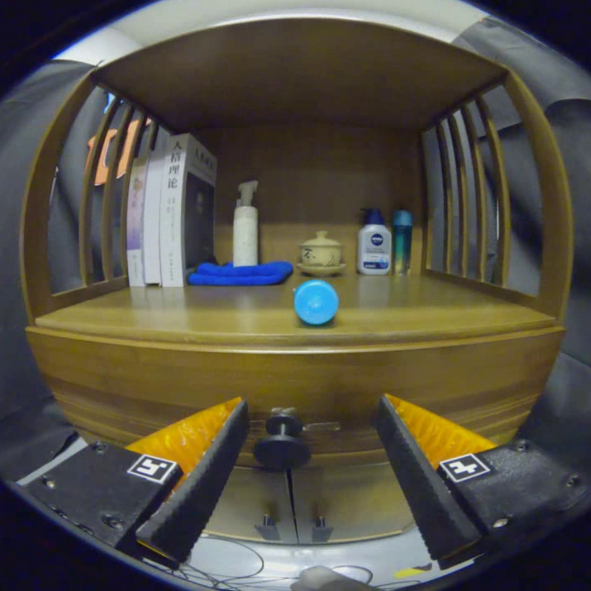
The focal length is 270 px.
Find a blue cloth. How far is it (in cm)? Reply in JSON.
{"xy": [269, 274], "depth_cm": 38.7}
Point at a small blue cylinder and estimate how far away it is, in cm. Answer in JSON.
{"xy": [316, 302], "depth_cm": 19.1}
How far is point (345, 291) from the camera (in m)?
0.332
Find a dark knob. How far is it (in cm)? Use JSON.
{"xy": [279, 451], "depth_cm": 14.3}
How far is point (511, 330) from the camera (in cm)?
18.3
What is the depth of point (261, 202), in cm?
48.2
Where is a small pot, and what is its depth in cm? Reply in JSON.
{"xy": [320, 250], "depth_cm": 43.9}
